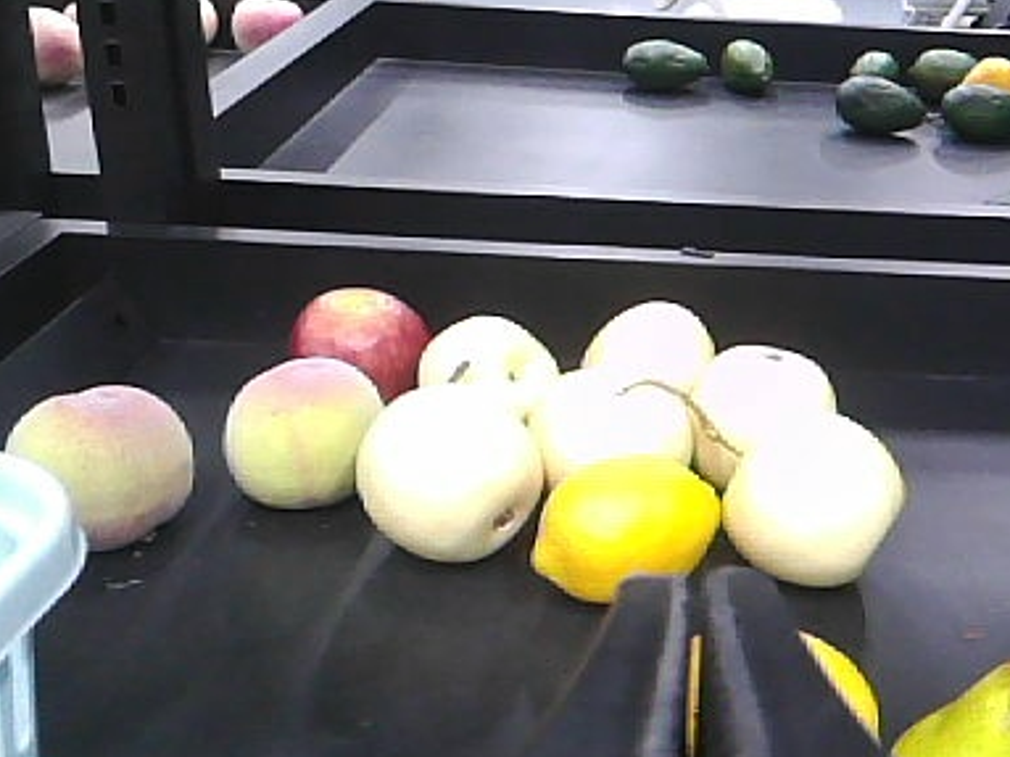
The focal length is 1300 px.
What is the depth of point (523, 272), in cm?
81.7
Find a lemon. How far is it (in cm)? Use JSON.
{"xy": [631, 515], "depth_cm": 57.5}
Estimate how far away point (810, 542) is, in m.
0.583
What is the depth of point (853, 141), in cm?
134.5
